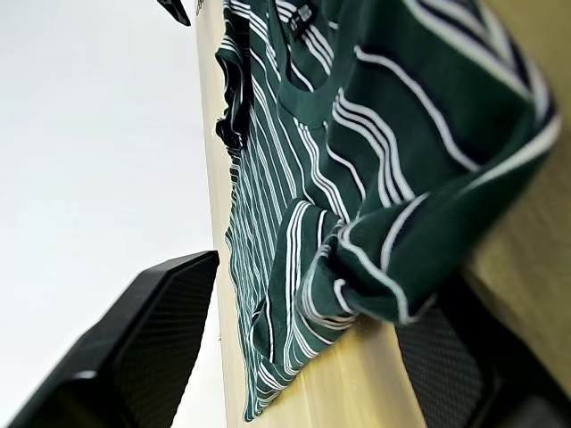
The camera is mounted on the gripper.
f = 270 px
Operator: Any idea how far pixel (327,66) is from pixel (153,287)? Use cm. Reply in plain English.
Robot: The actual distance between pixel (327,66) and pixel (153,287) is close to 10.9 cm.
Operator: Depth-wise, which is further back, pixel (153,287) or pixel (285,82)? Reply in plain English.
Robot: Measured from the camera, the farther of pixel (153,287) and pixel (285,82) is pixel (285,82).
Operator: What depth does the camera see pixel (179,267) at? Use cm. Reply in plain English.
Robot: Pixel (179,267) appears at a camera distance of 7.3 cm.
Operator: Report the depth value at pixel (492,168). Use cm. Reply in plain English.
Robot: The scene depth at pixel (492,168) is 5.5 cm.
